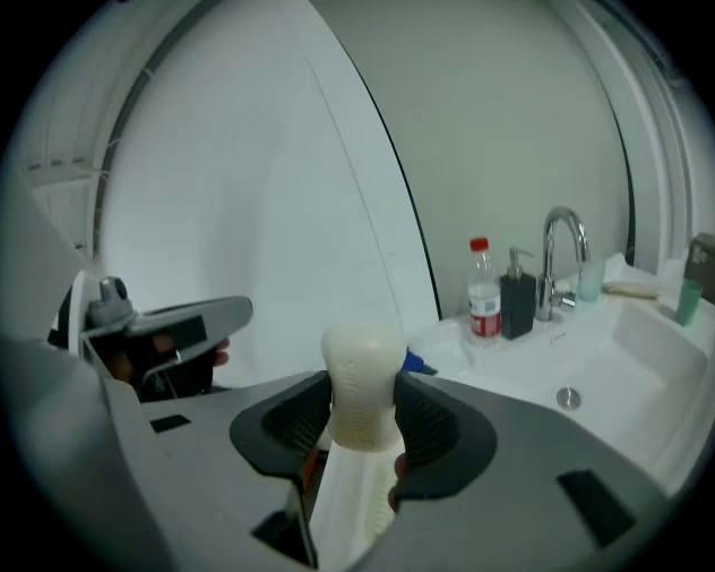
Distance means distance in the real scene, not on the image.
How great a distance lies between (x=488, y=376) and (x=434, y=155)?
2.099 ft

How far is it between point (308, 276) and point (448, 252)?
0.467 m

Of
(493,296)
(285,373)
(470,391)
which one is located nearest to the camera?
(470,391)

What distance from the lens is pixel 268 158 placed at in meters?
0.355

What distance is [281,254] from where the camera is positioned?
43.5cm

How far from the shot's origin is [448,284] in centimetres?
57.9

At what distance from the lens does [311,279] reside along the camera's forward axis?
0.442 m

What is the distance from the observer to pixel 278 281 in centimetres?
46.2

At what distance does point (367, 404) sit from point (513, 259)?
1.297 feet

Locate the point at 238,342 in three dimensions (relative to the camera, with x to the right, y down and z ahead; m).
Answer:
(-0.477, 0.225, 0.587)

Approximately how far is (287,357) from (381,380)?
0.561 m

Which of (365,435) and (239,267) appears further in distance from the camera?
(239,267)

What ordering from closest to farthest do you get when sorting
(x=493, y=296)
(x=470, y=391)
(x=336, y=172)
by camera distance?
1. (x=470, y=391)
2. (x=493, y=296)
3. (x=336, y=172)

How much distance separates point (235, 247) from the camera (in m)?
0.453

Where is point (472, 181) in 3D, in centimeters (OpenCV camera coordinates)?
(38.5, -35.2, 45.9)

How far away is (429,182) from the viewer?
48.4 centimetres

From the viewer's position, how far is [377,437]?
0.330 feet

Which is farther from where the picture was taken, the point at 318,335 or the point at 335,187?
the point at 318,335

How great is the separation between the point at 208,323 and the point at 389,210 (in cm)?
36.8

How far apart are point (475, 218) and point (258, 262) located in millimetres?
712

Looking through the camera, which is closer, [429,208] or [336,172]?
[336,172]

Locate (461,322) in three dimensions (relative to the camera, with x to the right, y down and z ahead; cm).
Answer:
(27.1, 9.5, 40.2)

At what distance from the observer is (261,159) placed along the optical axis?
0.358 meters
